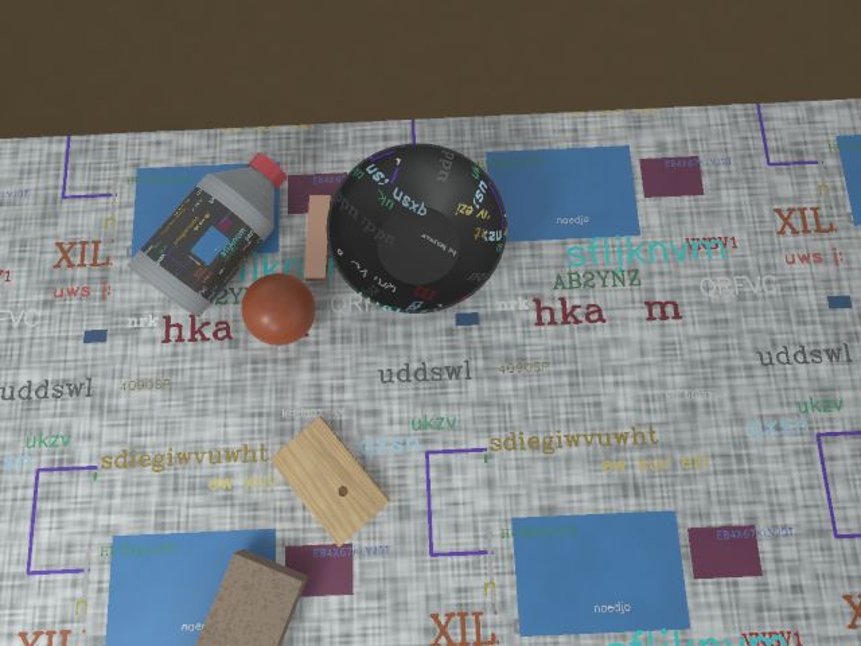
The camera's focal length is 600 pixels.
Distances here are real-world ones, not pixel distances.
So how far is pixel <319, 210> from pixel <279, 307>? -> 11cm
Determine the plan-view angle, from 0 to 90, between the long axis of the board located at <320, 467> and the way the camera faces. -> 38°
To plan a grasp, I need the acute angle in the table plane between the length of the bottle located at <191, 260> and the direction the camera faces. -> 40°
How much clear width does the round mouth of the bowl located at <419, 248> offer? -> 14cm
